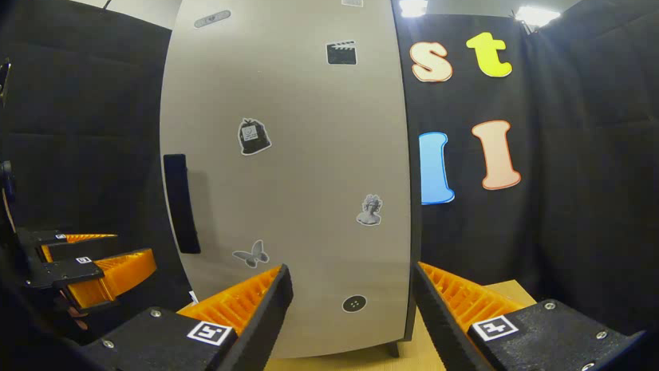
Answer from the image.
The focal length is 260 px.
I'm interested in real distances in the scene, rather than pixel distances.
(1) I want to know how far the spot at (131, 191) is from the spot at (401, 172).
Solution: Around 1.342 metres, point to point.
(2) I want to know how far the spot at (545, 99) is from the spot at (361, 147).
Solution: Around 1.043 metres, point to point.
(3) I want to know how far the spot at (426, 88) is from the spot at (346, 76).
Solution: Around 0.817 metres, point to point.
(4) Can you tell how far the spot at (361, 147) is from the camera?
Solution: Somewhere near 0.334 metres.
